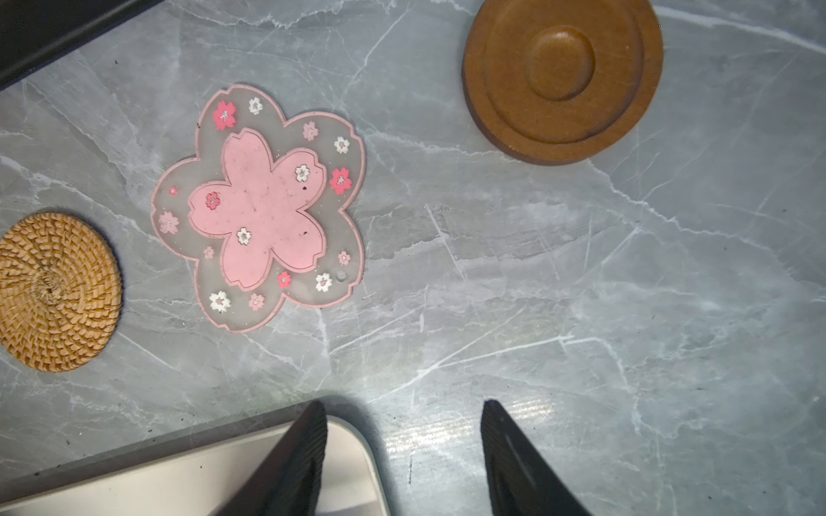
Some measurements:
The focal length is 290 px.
1. What up/down adjustment of the end effector, in its own frame, centers it on the wooden coaster at (563, 65)? No need to be exact. Reply in plain English.
The end-effector-frame vertical offset from the gripper line to the wooden coaster at (563, 65) comes out to 10cm up.
2. How far is the wooden coaster at (563, 65) in front of your fingers, counting only the direction they point? No need to be exact. Reply in plain English.
The along-axis distance from the fingertips to the wooden coaster at (563, 65) works out to 14cm.
3. Looking at the gripper, is the wooden coaster at (563, 65) off to its left or its right? Reply in plain English.
To grasp the wooden coaster at (563, 65), the jaws have to slide right.
